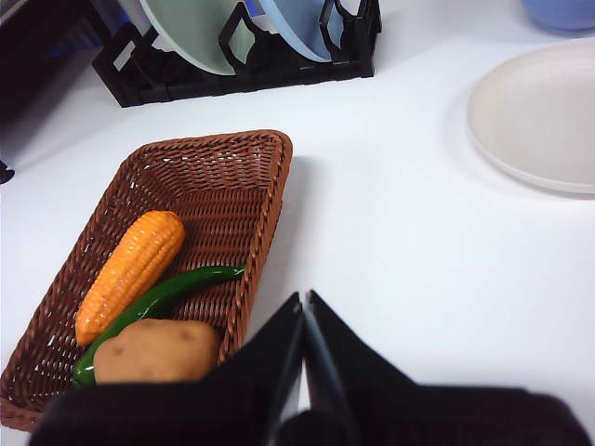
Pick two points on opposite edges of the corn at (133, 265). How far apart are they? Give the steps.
Physical size ~ 13.6 cm
Opposite edges: (77, 341), (173, 212)
Size in the image = sqrt((173 - 77)**2 + (341 - 212)**2) = 161 px
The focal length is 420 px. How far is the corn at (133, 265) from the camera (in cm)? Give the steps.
Distance = focal length * physical size / size in the image = 420 * 13.6 / 161 = 35.5 cm
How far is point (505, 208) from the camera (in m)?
0.372
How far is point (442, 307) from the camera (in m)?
0.332
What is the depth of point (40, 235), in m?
0.532
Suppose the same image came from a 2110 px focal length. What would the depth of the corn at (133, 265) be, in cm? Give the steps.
Distance = focal length * physical size / size in the image = 2110 * 13.6 / 161 = 178.2 cm
